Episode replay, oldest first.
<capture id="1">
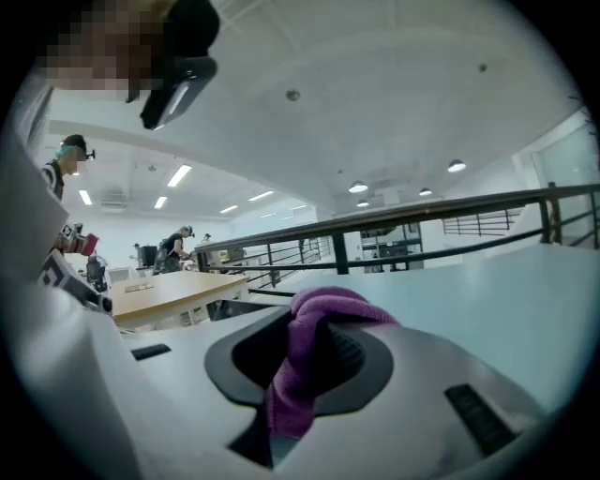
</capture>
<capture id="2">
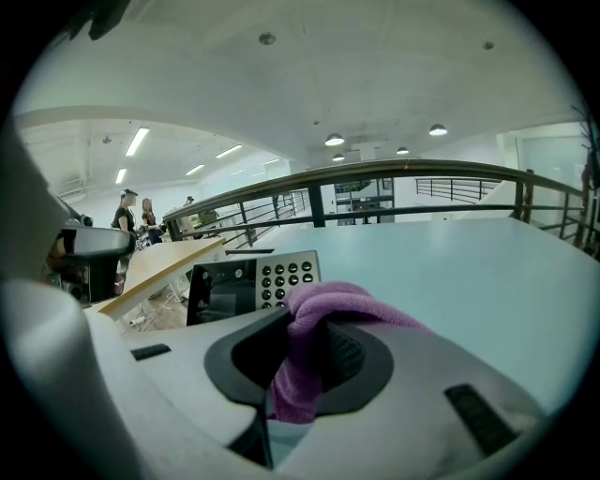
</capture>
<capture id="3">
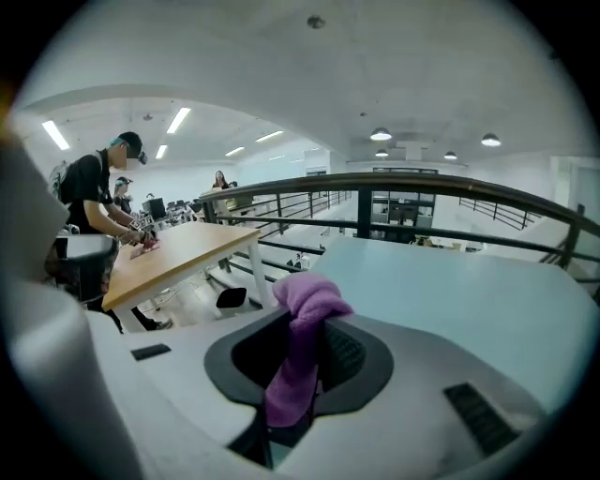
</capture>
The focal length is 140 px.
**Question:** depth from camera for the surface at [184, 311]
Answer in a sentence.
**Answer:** The surface at [184, 311] has a depth from the camera of 1.06 m.

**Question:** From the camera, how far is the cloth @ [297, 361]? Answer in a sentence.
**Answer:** The distance between the camera and the cloth @ [297, 361] comes out to 0.09 m.

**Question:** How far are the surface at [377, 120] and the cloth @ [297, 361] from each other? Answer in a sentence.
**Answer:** The estimated distance from the cloth @ [297, 361] to the surface at [377, 120] is 4.80 m.

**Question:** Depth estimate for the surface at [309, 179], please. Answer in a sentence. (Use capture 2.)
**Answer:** The estimated depth of the surface at [309, 179] from the camera is 0.62 m.

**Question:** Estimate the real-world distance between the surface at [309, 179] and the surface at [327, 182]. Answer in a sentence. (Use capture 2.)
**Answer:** Measured in 3D, the distance from the surface at [309, 179] to the surface at [327, 182] is 0.08 m.

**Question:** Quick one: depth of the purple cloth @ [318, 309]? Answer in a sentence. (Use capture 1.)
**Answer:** From the lens, the purple cloth @ [318, 309] is about 0.08 m away.

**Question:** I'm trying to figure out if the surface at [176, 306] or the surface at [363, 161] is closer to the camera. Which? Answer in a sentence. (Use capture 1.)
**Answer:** Between the surface at [363, 161] and the surface at [176, 306], the nearer to the camera turns out to be the surface at [176, 306].

